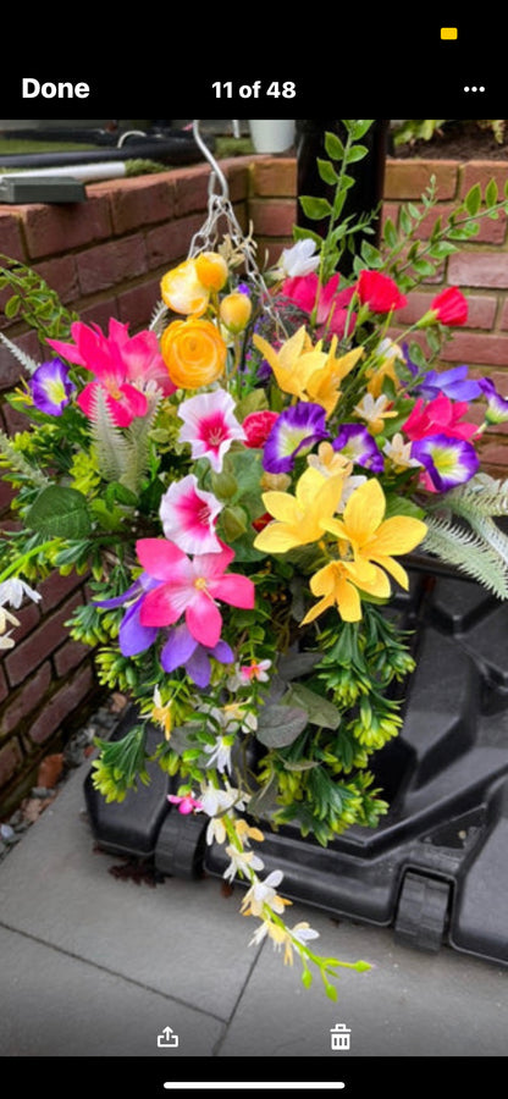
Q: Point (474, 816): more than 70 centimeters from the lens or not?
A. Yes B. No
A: A
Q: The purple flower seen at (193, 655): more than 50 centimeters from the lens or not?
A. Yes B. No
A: A
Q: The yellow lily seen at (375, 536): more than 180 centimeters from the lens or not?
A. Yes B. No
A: B
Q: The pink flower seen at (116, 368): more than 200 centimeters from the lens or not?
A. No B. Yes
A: A
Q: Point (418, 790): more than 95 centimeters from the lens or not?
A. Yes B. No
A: A
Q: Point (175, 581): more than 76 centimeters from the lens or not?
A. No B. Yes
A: B
